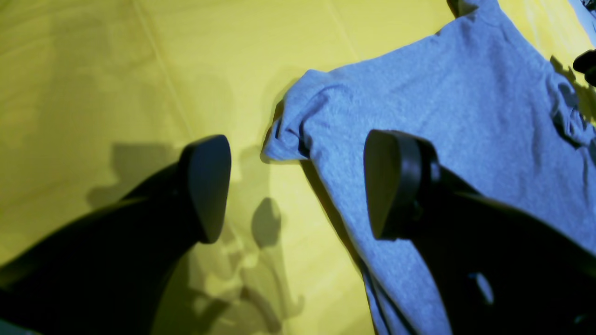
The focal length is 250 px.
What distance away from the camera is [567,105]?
421mm

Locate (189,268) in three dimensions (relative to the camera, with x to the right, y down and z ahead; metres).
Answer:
(-0.097, 0.085, 0.217)

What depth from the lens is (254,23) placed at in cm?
28.7

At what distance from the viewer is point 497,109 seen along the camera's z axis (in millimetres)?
381

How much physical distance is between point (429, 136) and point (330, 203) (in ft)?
0.561

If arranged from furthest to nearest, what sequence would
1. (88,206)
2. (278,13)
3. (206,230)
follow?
(278,13)
(88,206)
(206,230)

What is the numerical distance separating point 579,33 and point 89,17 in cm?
80.8

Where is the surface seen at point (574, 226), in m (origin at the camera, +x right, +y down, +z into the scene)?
(0.399, 0.082, 0.364)

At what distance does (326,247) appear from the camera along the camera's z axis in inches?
9.84

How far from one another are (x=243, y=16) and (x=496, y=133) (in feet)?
1.245

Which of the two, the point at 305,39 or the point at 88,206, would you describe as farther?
the point at 305,39

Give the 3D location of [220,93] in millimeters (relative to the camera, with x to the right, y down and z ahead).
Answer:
(-85, -79, 260)

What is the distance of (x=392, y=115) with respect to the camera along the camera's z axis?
31.5 centimetres

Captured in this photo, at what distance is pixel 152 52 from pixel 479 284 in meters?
0.308

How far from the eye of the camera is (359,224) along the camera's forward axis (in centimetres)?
24.0

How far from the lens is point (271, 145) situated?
0.812ft

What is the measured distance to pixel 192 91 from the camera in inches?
9.96

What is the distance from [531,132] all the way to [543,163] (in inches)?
1.95

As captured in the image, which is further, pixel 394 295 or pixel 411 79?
pixel 411 79

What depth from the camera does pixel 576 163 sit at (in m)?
0.397

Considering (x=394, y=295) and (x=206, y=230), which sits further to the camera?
(x=394, y=295)

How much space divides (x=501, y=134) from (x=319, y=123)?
0.296 meters

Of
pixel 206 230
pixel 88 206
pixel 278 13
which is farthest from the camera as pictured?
pixel 278 13
